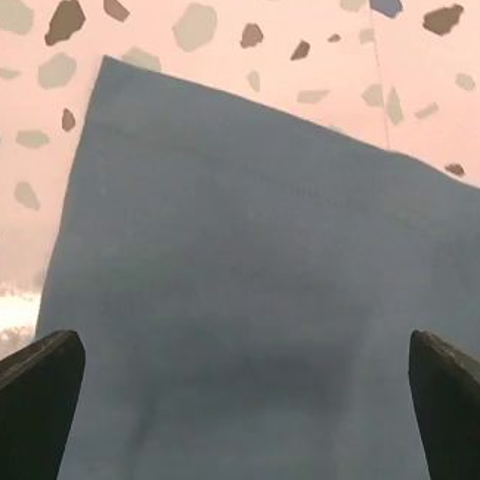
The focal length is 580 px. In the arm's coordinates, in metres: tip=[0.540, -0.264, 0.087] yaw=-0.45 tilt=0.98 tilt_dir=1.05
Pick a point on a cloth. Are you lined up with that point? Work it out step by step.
Cloth: at (251, 265)
Spot straight below the gripper: (231, 337)
Gap right in the picture ≈ 0.008 m
Gap up in the picture ≈ 0.027 m
Picture right, in the arm's axes = (cos(yaw), sin(yaw)) = (cos(-0.45), sin(-0.45)) = (0.900, -0.435)
Picture up, in the arm's axes = (-sin(yaw), cos(yaw)) = (0.435, 0.900)
Move = gap right × picture right + gap up × picture up = 0.008 × (0.900, -0.435) + 0.027 × (0.435, 0.900) = (0.019, 0.021) m
Goal = tip + move = (0.540, -0.264) + (0.019, 0.021) = (0.559, -0.243) m
Distance to move = √(0.019² + 0.021²) = 0.028 m
Lined up (within 0.02 m)? 0.028 ≥ 0.02, so no
